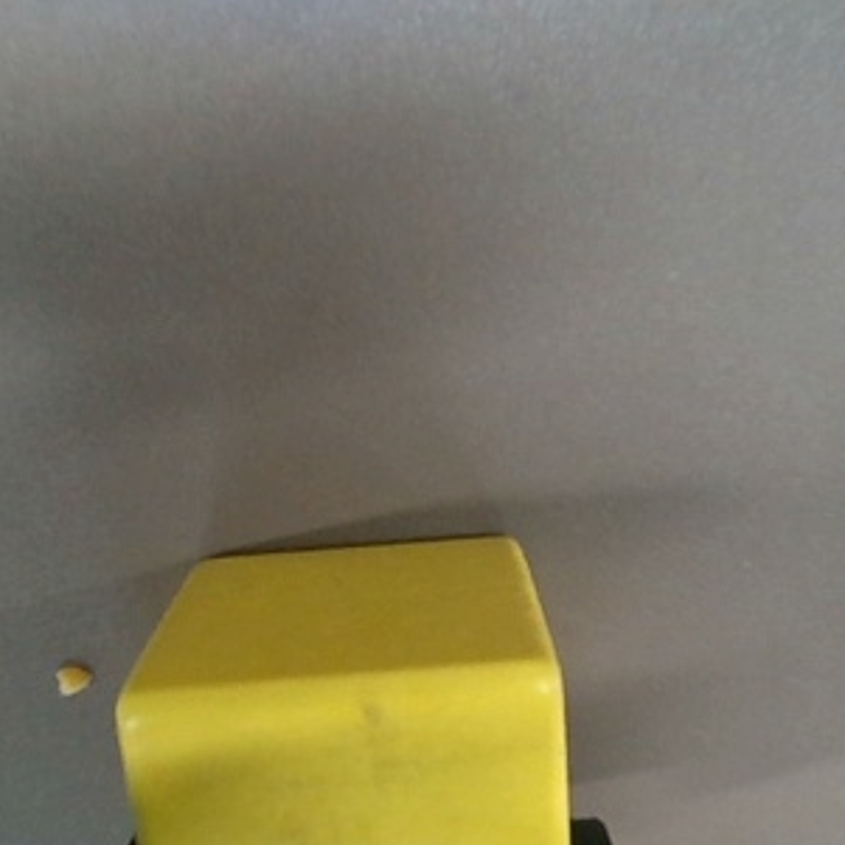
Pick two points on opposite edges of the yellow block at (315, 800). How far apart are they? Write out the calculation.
Actual span: about 4.7 cm
Edge pixels: (138, 813), (564, 782)
Apparent span = sqrt((564 - 138)^2 + (813 - 782)^2) = 427 px
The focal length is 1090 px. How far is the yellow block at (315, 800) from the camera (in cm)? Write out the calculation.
Distance from the camera = focal length * actual span / apparent span = 1090 * 4.7 / 427 = 12.0 cm
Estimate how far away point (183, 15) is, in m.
0.140
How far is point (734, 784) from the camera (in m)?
0.192
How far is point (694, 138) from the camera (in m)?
0.149
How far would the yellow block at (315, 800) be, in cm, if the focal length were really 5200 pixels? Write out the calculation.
Distance from the camera = focal length * actual span / apparent span = 5200 * 4.7 / 427 = 57.2 cm
